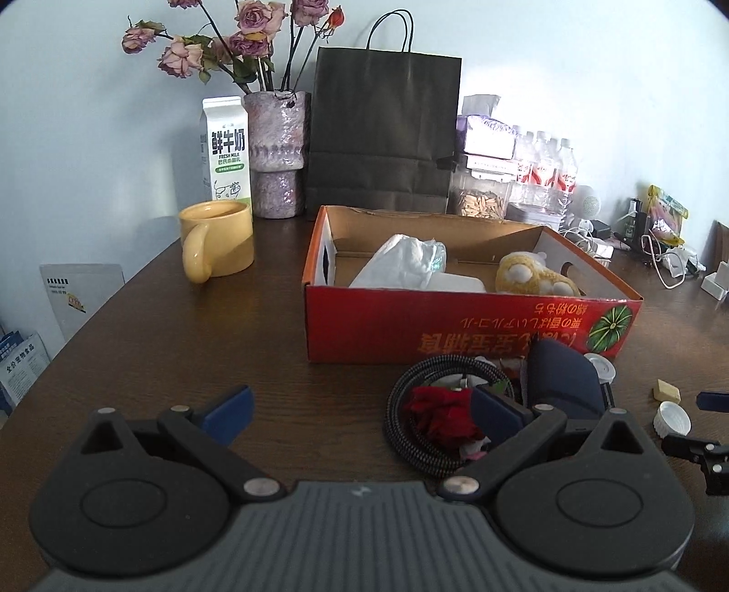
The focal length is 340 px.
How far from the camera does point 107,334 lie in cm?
27.9

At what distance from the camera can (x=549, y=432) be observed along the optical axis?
76 mm

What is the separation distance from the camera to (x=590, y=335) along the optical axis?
0.274m

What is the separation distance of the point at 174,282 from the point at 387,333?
28.8 centimetres

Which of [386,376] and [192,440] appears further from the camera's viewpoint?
[386,376]

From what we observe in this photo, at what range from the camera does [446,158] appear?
553mm

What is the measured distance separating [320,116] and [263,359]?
1.480 ft

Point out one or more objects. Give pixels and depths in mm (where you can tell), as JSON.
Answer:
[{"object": "red fabric flower", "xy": [444, 412], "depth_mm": 189}, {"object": "plush toy", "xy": [533, 278], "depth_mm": 336}, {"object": "coiled braided cable", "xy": [410, 437]}]

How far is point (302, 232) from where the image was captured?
0.555 meters

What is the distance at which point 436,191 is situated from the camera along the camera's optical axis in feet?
1.919

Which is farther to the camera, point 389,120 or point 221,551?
point 389,120

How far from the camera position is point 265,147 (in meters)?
0.533

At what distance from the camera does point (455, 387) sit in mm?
214

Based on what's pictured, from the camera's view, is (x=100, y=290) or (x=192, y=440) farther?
(x=100, y=290)

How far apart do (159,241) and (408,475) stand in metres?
0.829

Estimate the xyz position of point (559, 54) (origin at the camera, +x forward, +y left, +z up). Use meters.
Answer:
(0.516, -0.446, 0.566)

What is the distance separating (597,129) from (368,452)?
0.864 meters

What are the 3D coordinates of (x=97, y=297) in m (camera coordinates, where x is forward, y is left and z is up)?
(0.816, 0.814, 0.021)
